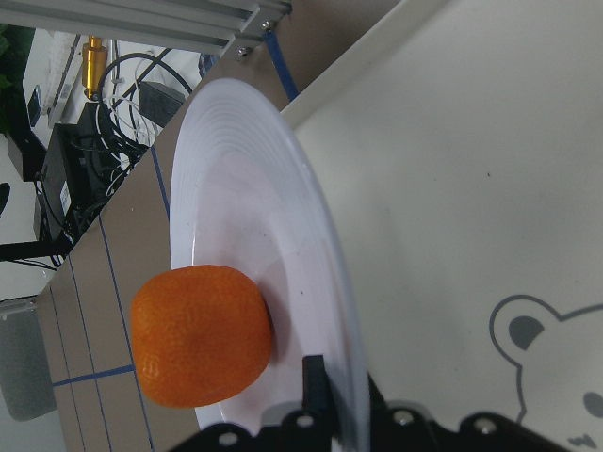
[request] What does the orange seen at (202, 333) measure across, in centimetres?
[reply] The orange seen at (202, 333): about 6.9 centimetres.
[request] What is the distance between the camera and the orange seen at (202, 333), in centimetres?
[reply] Approximately 21.4 centimetres.
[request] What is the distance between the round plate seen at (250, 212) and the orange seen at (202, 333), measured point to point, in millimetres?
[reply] Roughly 64 millimetres in a straight line.
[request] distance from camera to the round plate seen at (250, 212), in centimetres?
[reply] That's 21.8 centimetres.
